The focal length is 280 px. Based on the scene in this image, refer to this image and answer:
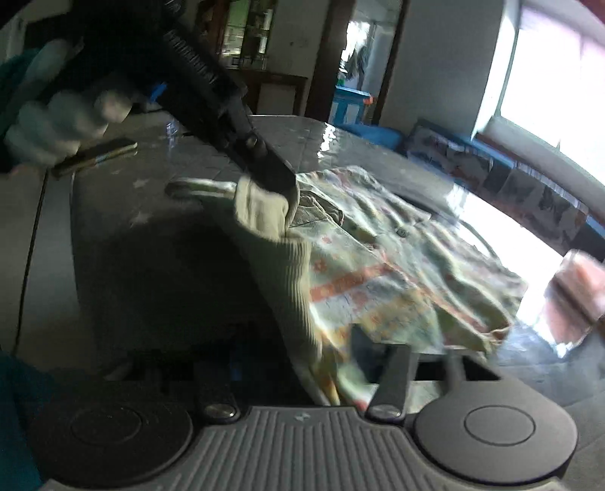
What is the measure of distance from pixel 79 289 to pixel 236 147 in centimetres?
16.9

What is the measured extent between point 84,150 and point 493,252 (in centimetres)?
73.0

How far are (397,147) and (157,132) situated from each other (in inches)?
65.49

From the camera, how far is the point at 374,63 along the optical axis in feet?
11.122

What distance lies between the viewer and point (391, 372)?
76 mm

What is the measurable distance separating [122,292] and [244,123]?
0.152 metres

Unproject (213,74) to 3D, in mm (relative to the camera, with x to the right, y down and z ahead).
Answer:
(-39, -81, 96)

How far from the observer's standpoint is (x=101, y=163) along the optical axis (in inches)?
13.70

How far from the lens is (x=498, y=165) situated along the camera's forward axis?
142.8 cm

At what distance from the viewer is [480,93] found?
143.6 cm

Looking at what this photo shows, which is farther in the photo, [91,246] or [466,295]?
[466,295]

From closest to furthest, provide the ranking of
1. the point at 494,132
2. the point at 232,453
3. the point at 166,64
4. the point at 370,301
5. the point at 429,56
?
the point at 232,453 < the point at 166,64 < the point at 370,301 < the point at 429,56 < the point at 494,132

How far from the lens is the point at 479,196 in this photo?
61.06 inches

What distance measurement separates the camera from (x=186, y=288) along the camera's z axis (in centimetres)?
19.5

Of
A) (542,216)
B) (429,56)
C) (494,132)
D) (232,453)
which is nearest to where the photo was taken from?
(232,453)

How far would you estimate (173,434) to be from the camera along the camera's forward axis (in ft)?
0.148

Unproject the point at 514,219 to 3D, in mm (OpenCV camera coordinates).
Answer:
(1304, -264, 1366)

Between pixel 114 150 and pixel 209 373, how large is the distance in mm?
478

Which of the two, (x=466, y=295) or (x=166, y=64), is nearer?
(x=166, y=64)

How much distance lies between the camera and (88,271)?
18.6 centimetres

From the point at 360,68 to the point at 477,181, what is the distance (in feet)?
10.260

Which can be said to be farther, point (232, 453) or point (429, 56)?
point (429, 56)

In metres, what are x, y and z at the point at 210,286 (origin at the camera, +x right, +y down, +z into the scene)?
(-0.069, 0.018, 0.200)
